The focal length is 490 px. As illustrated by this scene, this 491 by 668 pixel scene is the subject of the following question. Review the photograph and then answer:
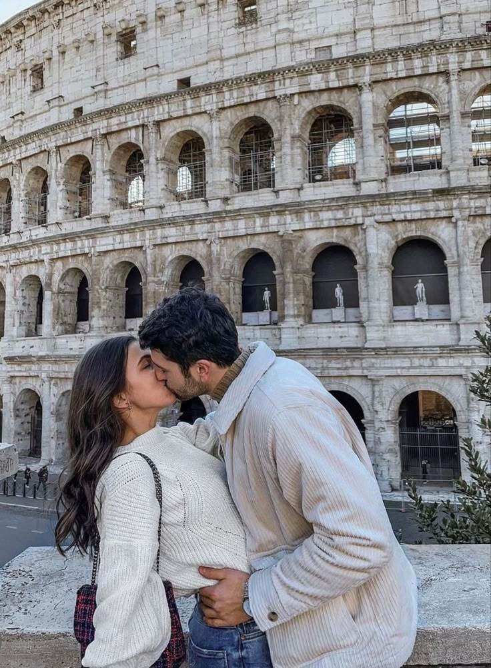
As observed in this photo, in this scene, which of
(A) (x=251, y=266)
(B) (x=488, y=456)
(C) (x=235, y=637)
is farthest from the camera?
(A) (x=251, y=266)

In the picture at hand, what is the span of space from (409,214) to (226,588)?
50.8 feet

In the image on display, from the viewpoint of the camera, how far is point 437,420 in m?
16.3

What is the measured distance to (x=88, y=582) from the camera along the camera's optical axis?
2.88 metres

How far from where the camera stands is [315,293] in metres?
17.2

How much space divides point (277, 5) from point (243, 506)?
65.7ft

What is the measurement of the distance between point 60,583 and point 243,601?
4.90 ft

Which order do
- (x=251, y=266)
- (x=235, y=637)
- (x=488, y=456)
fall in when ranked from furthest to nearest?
1. (x=251, y=266)
2. (x=488, y=456)
3. (x=235, y=637)

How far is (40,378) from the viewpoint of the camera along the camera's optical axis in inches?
786

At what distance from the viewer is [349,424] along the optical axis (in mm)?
1905

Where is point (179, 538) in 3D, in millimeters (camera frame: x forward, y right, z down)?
(1862, -254, 781)

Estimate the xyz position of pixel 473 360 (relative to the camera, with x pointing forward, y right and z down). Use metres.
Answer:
(14.65, 6.88, 0.78)

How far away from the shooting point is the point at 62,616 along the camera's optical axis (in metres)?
2.38

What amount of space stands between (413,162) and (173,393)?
17.9 meters

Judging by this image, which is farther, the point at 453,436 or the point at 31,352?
the point at 31,352

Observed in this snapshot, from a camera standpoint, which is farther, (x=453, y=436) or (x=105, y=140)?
(x=105, y=140)

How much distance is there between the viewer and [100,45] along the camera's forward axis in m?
20.5

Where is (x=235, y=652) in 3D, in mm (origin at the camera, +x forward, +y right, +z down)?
(1813, -39, 1188)

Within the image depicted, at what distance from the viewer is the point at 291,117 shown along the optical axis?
16.9 meters

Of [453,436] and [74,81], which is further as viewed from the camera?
[74,81]

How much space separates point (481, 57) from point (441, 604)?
1757cm

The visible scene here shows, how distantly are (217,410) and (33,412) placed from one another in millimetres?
21697

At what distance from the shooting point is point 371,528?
152cm
